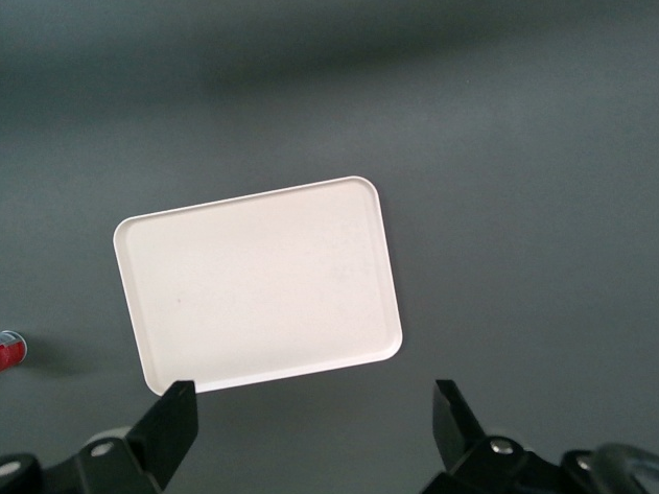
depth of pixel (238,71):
562 mm
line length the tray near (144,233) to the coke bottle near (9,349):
246 mm
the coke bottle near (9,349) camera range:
566 mm
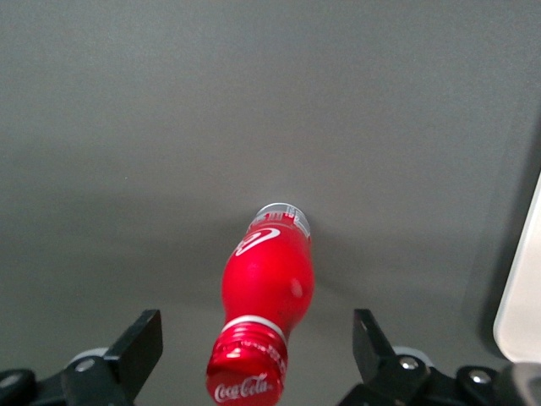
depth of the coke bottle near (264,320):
132 mm
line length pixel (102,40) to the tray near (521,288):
413 mm
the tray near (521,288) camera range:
283 mm
